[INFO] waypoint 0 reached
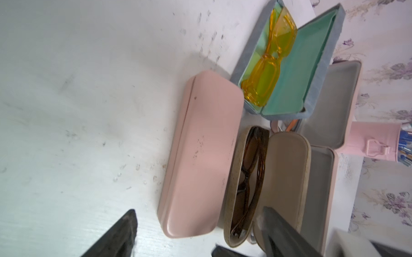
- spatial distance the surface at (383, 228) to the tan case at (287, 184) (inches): 30.8
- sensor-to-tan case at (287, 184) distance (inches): 8.1
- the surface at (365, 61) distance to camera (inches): 16.5
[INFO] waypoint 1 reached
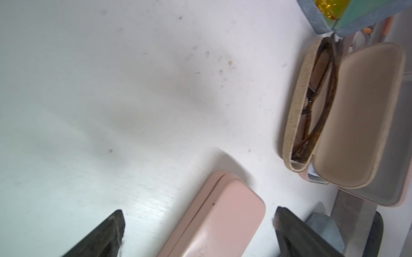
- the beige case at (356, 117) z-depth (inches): 7.1
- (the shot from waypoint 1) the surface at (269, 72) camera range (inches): 7.4
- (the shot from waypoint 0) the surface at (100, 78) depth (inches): 5.3
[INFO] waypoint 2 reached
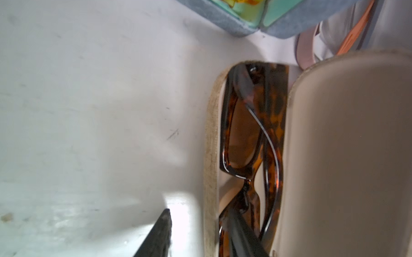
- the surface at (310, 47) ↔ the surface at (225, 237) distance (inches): 5.5
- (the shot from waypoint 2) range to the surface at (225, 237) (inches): 3.7
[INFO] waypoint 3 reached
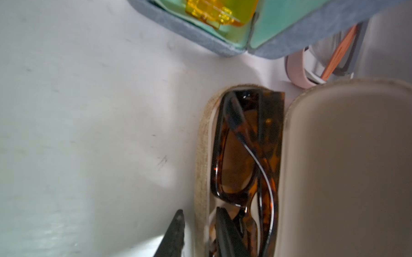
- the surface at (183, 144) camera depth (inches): 3.7
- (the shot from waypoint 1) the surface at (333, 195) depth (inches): 11.2
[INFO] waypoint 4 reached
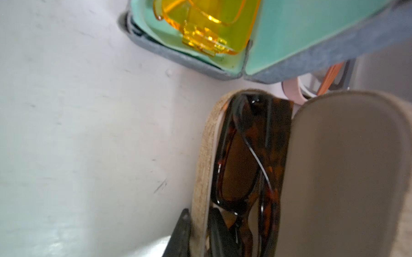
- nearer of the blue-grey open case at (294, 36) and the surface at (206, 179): blue-grey open case at (294, 36)
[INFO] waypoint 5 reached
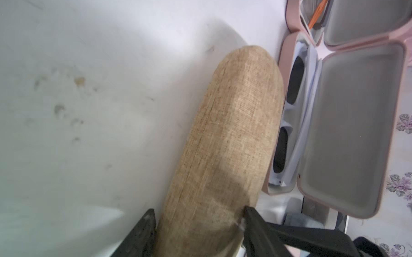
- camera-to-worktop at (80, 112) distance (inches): 2.8
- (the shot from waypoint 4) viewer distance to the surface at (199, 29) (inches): 2.9
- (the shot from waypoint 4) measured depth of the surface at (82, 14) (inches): 2.6
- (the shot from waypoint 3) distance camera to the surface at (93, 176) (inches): 2.9
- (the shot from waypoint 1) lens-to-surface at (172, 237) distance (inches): 6.1
